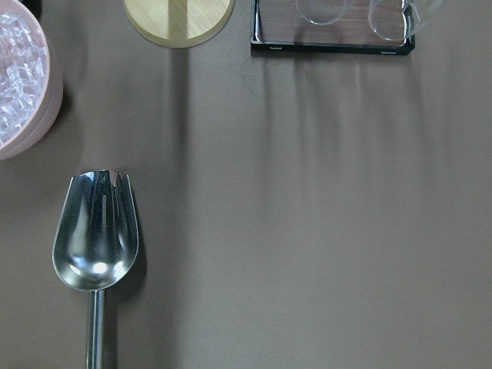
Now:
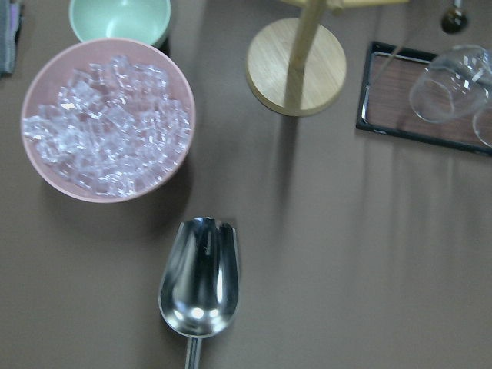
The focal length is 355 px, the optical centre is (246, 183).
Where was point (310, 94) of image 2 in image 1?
[196, 20]
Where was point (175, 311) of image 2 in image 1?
[73, 269]
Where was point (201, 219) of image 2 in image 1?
[91, 173]
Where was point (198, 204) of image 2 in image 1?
[92, 157]
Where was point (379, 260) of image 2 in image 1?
[292, 184]
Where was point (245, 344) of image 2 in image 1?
[162, 293]
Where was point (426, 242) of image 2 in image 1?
[340, 158]
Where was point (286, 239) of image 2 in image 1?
[191, 179]
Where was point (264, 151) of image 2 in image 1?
[156, 90]
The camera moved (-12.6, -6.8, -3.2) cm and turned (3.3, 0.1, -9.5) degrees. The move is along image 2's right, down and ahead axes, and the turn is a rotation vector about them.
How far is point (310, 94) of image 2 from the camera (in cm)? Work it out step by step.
In image 1: (196, 20)
Lens distortion: small
Without the rotation = (196, 20) rotated by (-3.3, -0.1, 9.5) degrees = (222, 38)
Shift in x = 222 - 310 = -88 px
Pixels from centre = 222 - 246 = -24 px
Depth = (focal length × move right - pixels from centre × move ahead) / shift = (355 × (-12.6) - (-24) × (-3.2)) / (-88) = (-4473 - 76.8) / (-88) = -4549.8 / (-88) = 51.7 cm
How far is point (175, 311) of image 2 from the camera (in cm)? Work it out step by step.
In image 1: (73, 269)
Lens distortion: small
Without the rotation = (73, 269) rotated by (-3.3, -0.1, 9.5) degrees = (56, 261)
Shift in x = 56 - 175 = -119 px
Pixels from centre = 56 - 246 = -190 px
Depth = (focal length × move right - pixels from centre × move ahead) / shift = (355 × (-12.6) - (-190) × (-3.2)) / (-119) = (-4473 - 608) / (-119) = -5081 / (-119) = 42.7 cm
